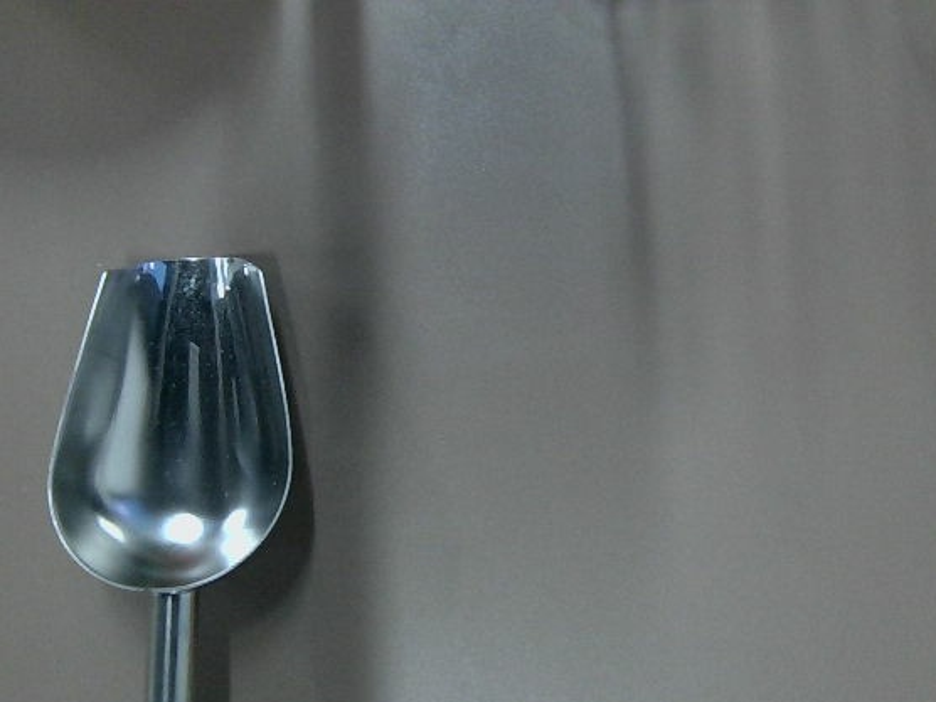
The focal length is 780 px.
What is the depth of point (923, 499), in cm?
34.7
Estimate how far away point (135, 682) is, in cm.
34.2
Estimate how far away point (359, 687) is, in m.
0.34
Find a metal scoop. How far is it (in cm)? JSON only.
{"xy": [170, 472], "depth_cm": 31.2}
